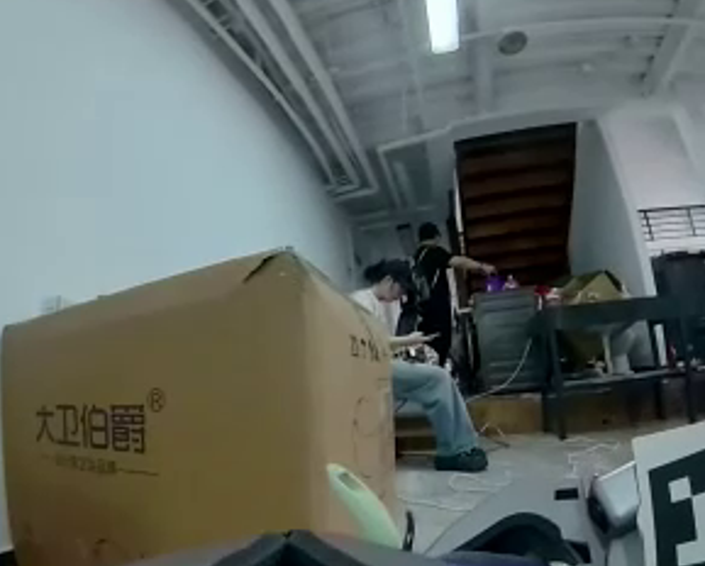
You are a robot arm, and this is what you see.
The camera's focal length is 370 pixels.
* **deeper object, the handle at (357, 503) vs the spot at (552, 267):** the spot at (552, 267)
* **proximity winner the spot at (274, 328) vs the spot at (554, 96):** the spot at (274, 328)
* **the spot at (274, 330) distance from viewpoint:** 45 centimeters
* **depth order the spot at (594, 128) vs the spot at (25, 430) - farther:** the spot at (594, 128)
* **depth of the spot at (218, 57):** 200 centimeters
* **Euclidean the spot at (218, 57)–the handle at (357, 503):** 247 centimeters
